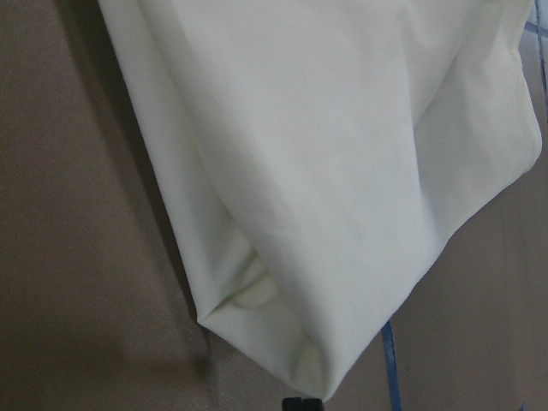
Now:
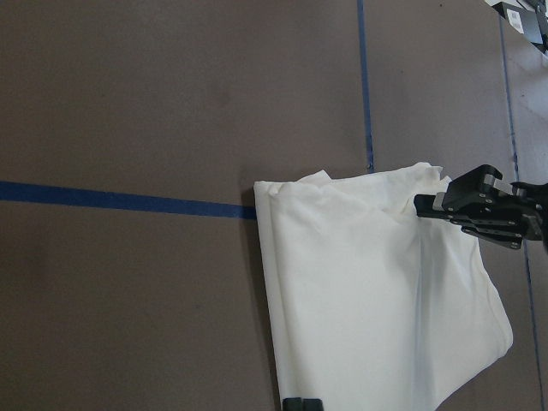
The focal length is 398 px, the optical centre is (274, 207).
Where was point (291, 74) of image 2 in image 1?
out of view
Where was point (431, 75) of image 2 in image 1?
out of view
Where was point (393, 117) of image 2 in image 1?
out of view
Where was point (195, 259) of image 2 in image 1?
out of view
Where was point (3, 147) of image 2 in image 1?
out of view
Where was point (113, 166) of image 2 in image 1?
out of view
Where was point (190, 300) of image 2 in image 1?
out of view
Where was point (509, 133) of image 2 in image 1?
out of view
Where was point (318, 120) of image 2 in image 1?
out of view
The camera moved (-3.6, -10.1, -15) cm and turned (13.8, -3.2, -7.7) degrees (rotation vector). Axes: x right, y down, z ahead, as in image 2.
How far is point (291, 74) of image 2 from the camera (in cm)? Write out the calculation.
In image 1: out of view, so can't triangulate
Estimated depth ≈ 35.9 cm
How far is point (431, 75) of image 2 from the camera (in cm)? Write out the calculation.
In image 1: out of view, so can't triangulate
Estimated depth ≈ 52.6 cm
